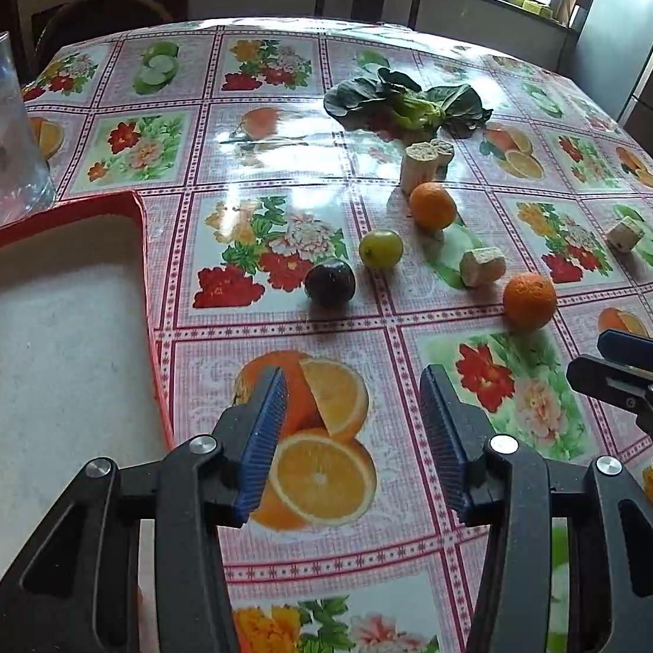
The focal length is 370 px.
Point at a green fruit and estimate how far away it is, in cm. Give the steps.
Location: (382, 247)
Endpoints: (358, 249), (403, 249)
Apparent span = 403 - 358 = 45 px
Real span: about 2.6 cm
Depth = focal length * real span / apparent span = 370 * 2.6 / 45 = 21.4 cm
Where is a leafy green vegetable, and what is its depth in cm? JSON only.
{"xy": [415, 107], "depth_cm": 31.3}
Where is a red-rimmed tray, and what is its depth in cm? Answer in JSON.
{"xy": [71, 328], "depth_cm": 16.4}
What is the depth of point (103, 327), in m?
0.169
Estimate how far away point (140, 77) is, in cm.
29.7
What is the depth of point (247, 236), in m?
0.228
